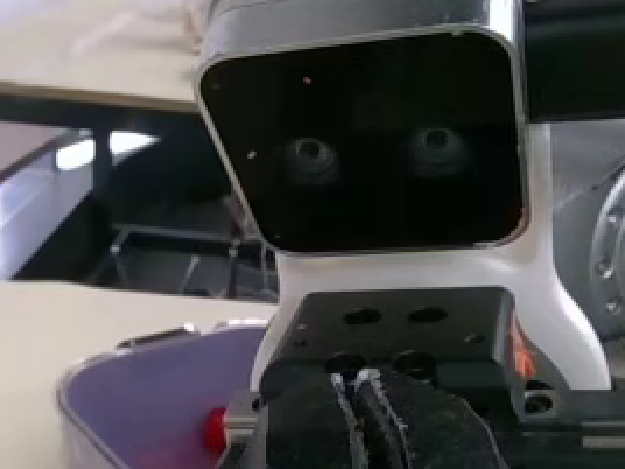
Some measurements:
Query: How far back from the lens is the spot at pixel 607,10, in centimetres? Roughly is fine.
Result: 12
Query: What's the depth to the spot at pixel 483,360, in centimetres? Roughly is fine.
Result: 13
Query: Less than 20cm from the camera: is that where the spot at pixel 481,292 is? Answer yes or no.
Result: yes
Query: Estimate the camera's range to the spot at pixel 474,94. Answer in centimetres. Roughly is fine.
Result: 12
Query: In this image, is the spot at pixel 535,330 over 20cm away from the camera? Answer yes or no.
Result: no
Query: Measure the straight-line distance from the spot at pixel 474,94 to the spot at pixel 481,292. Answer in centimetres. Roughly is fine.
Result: 4
